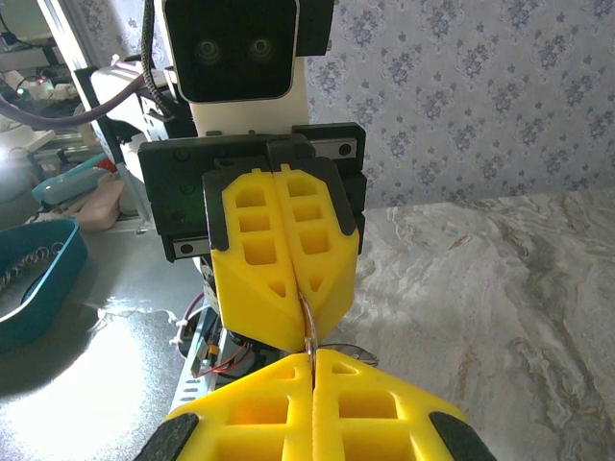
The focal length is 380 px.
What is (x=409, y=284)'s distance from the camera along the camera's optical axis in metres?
0.527

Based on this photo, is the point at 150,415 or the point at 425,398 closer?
the point at 425,398

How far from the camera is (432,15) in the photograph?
0.550m

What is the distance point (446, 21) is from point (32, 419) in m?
0.756

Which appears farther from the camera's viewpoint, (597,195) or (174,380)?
(597,195)

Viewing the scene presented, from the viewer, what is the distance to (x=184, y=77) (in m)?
0.129

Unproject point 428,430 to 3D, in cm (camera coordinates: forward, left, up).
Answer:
(5.8, -1.9, -3.1)

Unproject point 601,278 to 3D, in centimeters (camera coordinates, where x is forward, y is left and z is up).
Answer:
(49.5, -39.0, -6.3)

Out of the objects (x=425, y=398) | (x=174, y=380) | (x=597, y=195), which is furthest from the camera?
(x=597, y=195)

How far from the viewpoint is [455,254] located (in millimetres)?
564

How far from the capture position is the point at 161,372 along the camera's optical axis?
1.511 ft

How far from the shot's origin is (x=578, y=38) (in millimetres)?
566

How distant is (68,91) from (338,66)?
0.822 meters

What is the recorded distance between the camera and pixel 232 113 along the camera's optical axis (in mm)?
167

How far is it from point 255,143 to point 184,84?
0.123ft

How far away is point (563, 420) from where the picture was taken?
361 mm

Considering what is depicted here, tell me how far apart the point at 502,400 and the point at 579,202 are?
16.73 inches
